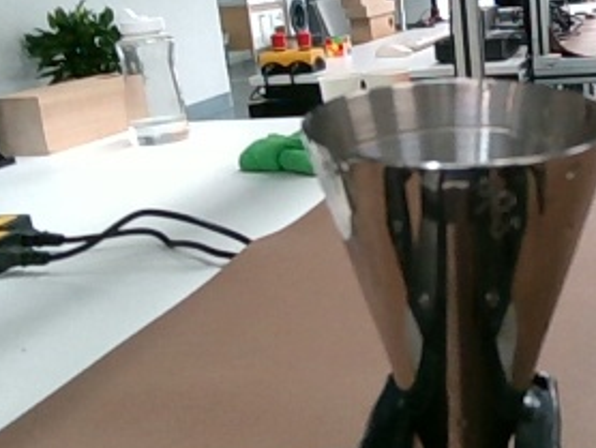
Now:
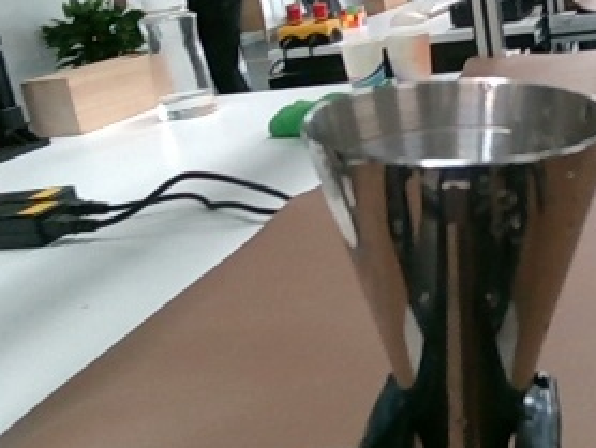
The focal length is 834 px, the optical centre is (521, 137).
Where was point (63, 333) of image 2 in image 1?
out of view
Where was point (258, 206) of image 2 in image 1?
[217, 248]
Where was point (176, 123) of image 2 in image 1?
[147, 148]
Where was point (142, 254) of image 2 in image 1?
[92, 292]
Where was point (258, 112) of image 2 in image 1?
[230, 143]
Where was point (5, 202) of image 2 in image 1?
out of view
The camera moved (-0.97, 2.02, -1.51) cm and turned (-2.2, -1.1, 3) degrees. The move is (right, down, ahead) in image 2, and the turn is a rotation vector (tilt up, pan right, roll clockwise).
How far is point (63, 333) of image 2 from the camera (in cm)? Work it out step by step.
Match in image 1: out of view, so can't triangulate
Depth: about 55.1 cm
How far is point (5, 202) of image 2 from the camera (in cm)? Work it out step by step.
Match in image 1: out of view, so can't triangulate
Depth: about 80.2 cm
